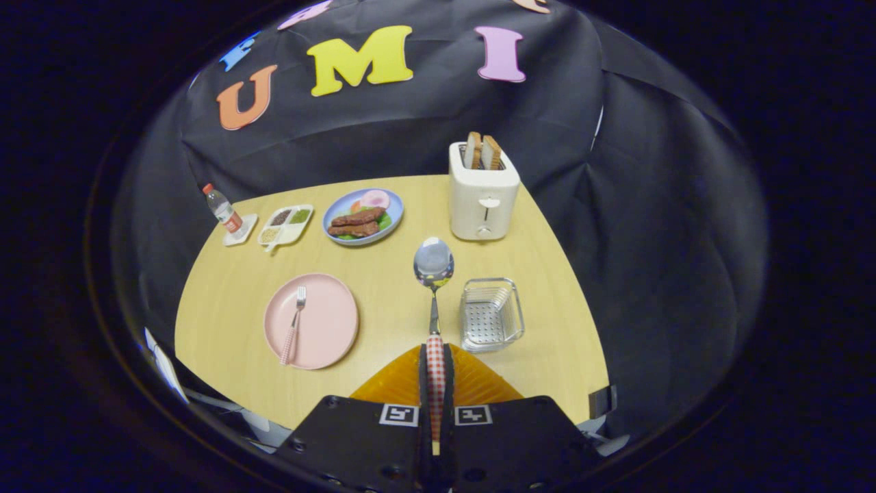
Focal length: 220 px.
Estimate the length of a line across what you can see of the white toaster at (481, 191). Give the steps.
Real size ≈ 12.1 cm
Opposite edges: (450, 191), (517, 191)
Apparent size = 517 - 450 = 67 px
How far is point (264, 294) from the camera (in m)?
0.356
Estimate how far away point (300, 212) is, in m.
0.516
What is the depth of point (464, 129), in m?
0.646
